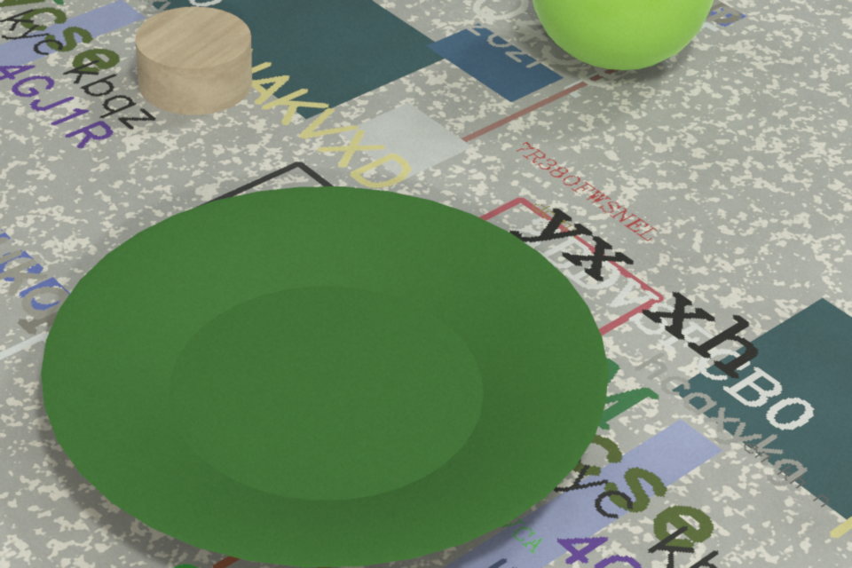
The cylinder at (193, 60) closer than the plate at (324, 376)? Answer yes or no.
no
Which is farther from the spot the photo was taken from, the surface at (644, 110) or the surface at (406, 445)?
the surface at (644, 110)
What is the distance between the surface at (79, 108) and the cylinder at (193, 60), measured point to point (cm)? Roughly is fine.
5 cm
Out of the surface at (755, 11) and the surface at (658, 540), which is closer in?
the surface at (658, 540)
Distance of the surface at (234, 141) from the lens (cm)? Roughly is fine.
68 cm
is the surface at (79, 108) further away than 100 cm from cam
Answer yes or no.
no
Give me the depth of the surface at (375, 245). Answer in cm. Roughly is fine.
62 cm
